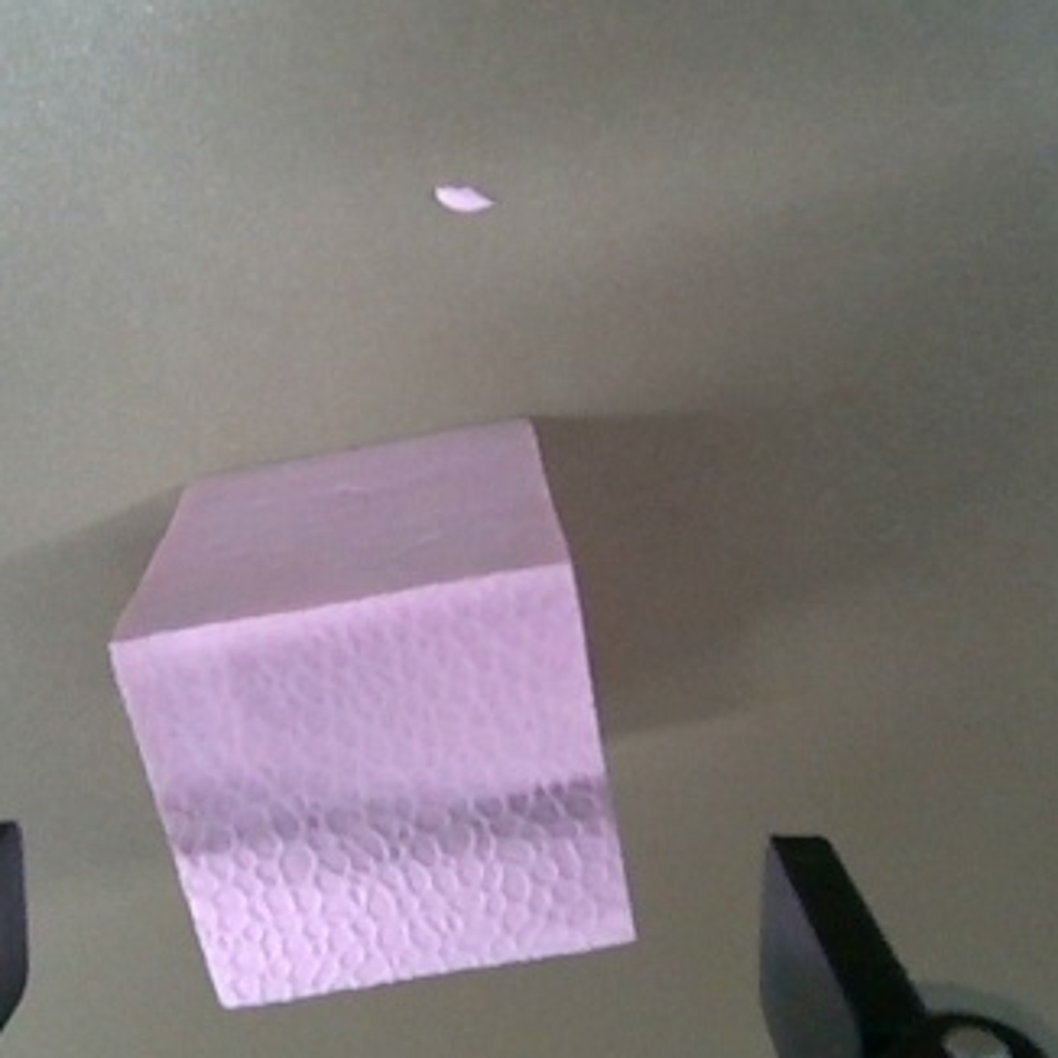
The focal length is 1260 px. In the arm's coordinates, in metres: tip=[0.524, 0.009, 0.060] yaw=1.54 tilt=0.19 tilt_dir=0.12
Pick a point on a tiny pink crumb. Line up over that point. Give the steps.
Tiny pink crumb: pixel (459, 199)
Where the gripper would land: (396, 873)
Offset right in the image ≈ 0.010 m
Offset up in the image ≈ 0.083 m
Image right, in the arm's axes = (cos(yaw), sin(yaw)) = (cos(1.54), sin(1.54)) = (0.031, 1.000)
Image up, in the arm's axes = (-sin(yaw), cos(yaw)) = (-1.000, 0.031)
Move = offset right × image right + offset up × image up = 0.010 × (0.031, 1.000) + 0.083 × (-1.000, 0.031) = (-0.083, 0.013) m
Target = tip + move = (0.524, 0.009) + (-0.083, 0.013) = (0.441, 0.022) m
Length of the move = √((-0.083)² + 0.013²) = 0.084 m
Lined up already (within 0.02 m)? 0.084 ≥ 0.02, so no
